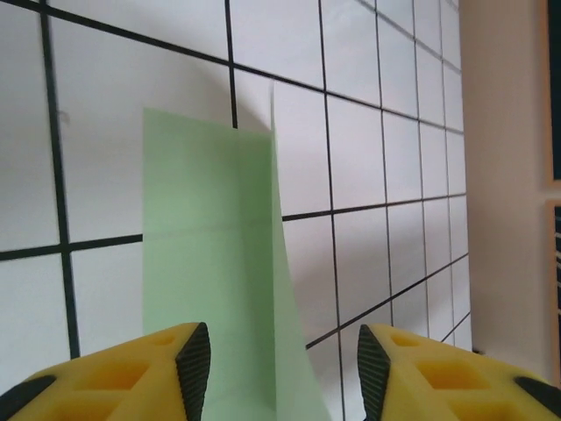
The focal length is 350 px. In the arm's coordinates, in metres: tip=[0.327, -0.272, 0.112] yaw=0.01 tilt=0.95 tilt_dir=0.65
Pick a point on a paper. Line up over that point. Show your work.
Paper: at (210, 263)
Where the gripper would land: (118, 292)
Gap right in the picture ≈ 0.053 m
Gap up in the picture ≈ 0.009 m
Picture right, in the arm's axes = (cos(yaw), sin(yaw)) = (cos(0.01), sin(0.01)) = (1.000, 0.010)
Picture up, in the arm's axes = (-sin(yaw), cos(yaw)) = (-0.010, 1.000)
Move = gap right · picture right + gap up · picture up = 0.053 · (1.000, 0.010) + 0.009 · (-0.010, 1.000) = (0.053, 0.010) m
Target = tip + move = (0.327, -0.272) + (0.053, 0.010) = (0.380, -0.262) m
Length of the move = √(0.053² + 0.010²) = 0.054 m
Lined up before moving (within 0.02 m)? 0.054 ≥ 0.02, so no
